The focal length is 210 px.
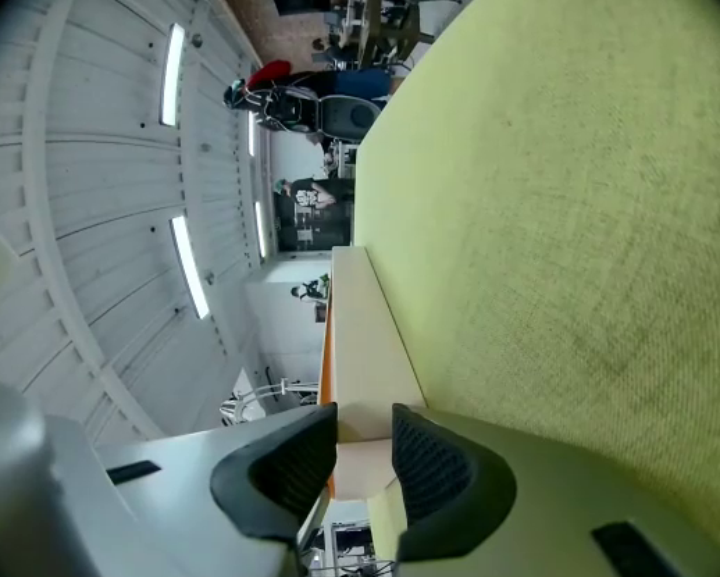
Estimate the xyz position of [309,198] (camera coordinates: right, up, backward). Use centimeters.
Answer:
(-69.6, 124.7, -273.8)

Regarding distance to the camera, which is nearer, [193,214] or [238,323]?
[193,214]

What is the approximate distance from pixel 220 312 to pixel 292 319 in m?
1.74

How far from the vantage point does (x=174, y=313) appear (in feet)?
7.19

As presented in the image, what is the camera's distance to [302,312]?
4759 millimetres

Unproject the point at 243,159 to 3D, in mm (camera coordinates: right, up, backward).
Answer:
(-2599, 2943, -4007)

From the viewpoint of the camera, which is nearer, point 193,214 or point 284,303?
point 193,214

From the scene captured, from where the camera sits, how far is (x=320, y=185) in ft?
8.66

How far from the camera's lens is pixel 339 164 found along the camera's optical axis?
2.75 metres

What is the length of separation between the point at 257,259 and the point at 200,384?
332.7 cm

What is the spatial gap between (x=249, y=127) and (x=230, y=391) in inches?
201.85

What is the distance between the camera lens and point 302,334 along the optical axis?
4.92 m

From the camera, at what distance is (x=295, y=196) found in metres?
2.70

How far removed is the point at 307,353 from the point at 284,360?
26.58 inches

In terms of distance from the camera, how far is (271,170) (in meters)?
4.94

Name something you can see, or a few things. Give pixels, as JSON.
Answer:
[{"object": "mat", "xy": [590, 205]}]

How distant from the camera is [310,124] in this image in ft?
4.34
